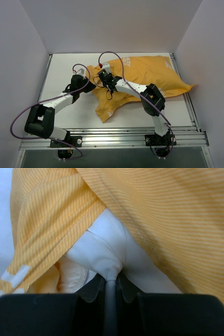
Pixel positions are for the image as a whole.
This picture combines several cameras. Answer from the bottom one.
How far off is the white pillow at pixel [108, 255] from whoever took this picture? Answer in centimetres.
11.0 centimeters
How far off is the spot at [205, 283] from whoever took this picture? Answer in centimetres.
8.6 centimeters
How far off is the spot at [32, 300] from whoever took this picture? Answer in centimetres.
3.3 centimeters
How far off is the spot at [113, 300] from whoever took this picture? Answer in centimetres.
9.8 centimeters
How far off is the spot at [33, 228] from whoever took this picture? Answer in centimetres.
11.4 centimeters
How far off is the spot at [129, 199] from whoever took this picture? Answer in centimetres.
10.0 centimeters
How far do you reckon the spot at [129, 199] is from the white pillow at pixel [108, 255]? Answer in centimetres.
4.5 centimeters
